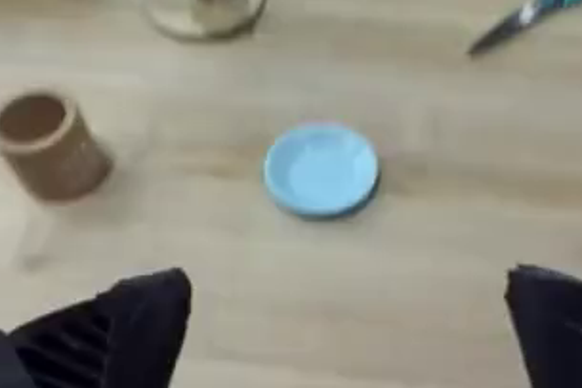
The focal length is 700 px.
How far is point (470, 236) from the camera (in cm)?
46.8
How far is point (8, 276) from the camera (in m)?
0.46
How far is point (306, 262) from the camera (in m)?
0.46
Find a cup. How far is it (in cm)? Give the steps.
Position in the image: (41, 138)
Edges: (17, 96), (79, 196)
Span in the image = sqrt((79 - 17)**2 + (196 - 96)**2) = 118 px
Actual span ~ 7.6 cm
Depth = focal length * actual span / span in the image = 700 * 7.6 / 118 = 45.1 cm
